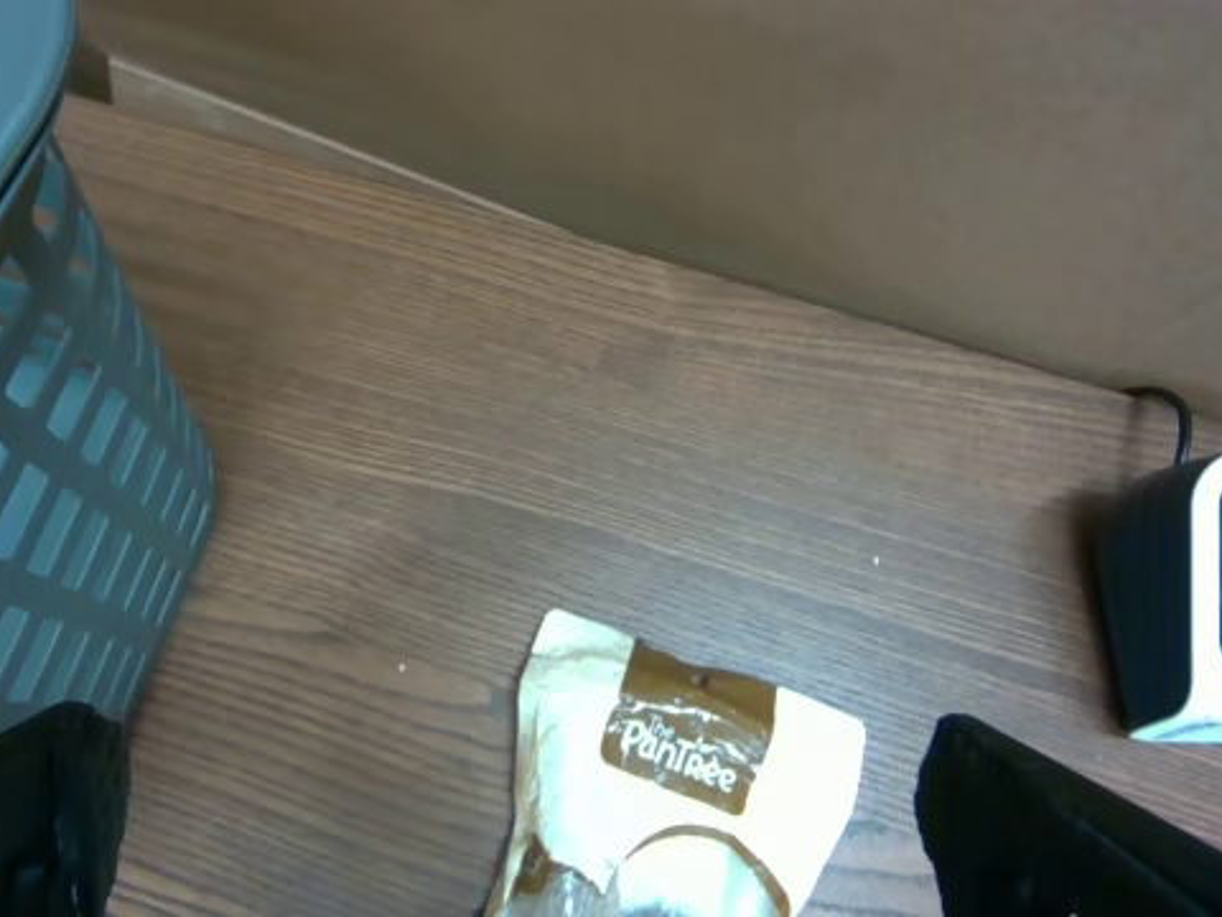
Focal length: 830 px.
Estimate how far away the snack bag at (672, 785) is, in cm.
36.6
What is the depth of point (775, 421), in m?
0.440
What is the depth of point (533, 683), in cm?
37.3
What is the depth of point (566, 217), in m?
0.489
